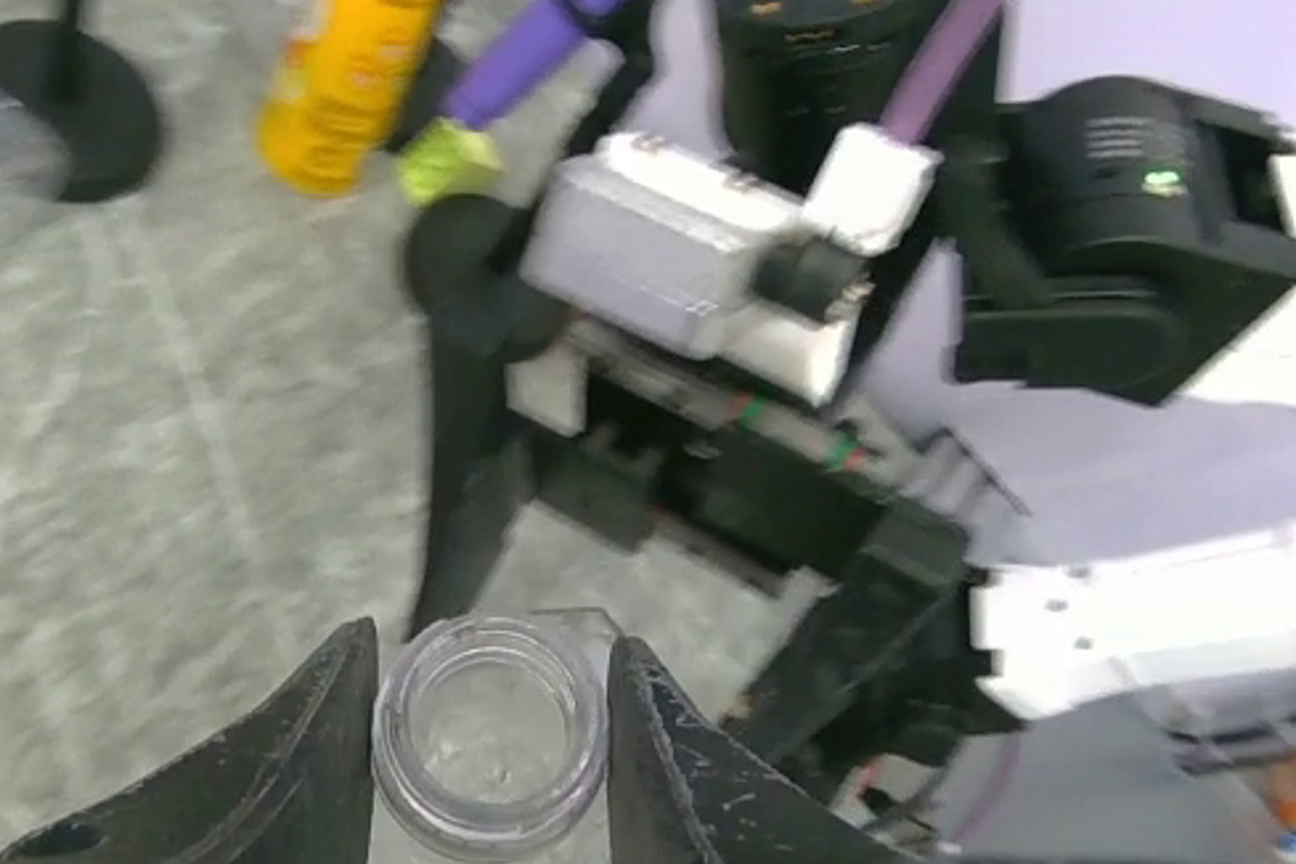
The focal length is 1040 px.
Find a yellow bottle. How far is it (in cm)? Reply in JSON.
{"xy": [345, 70], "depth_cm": 52.6}
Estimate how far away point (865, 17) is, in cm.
22.3
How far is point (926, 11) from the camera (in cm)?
22.5
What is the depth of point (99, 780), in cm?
43.7
